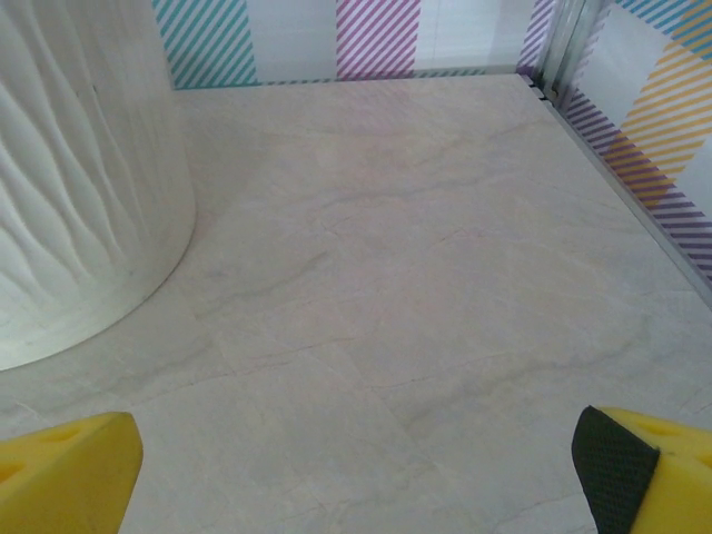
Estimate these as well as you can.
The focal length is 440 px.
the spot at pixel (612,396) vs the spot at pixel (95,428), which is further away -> the spot at pixel (612,396)
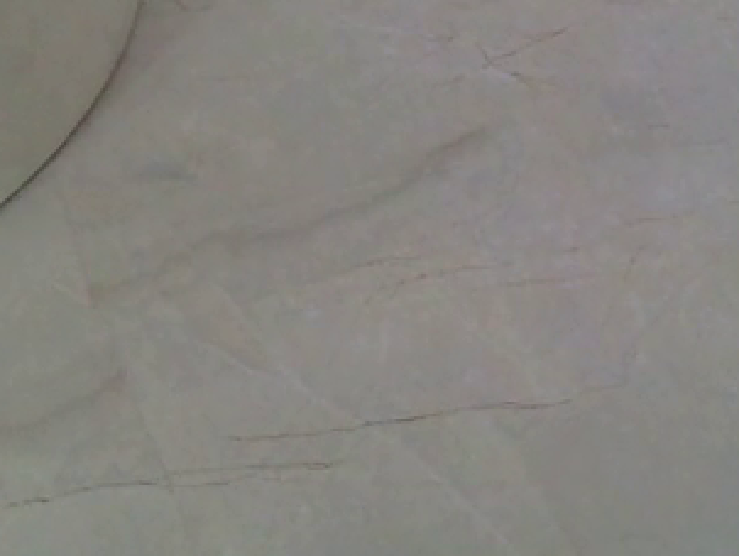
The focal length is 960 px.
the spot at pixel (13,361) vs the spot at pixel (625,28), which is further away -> the spot at pixel (625,28)
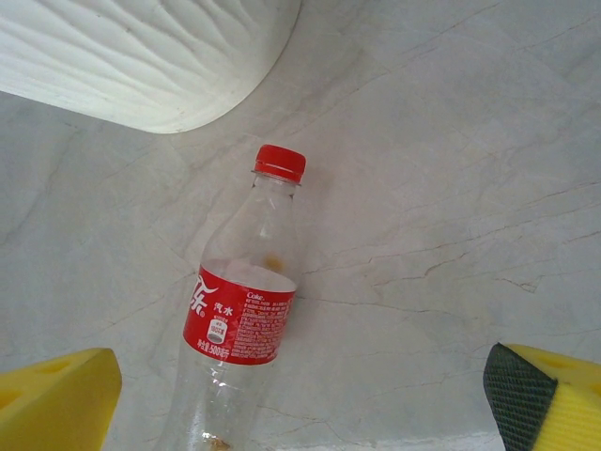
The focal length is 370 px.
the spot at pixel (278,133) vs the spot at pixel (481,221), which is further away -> the spot at pixel (278,133)
